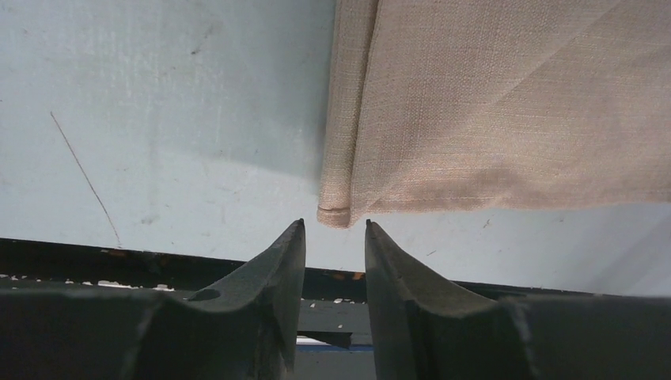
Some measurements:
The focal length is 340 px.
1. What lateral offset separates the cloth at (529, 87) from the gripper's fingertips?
Maybe 3.7 inches right.
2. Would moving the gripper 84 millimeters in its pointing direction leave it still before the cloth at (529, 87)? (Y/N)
N
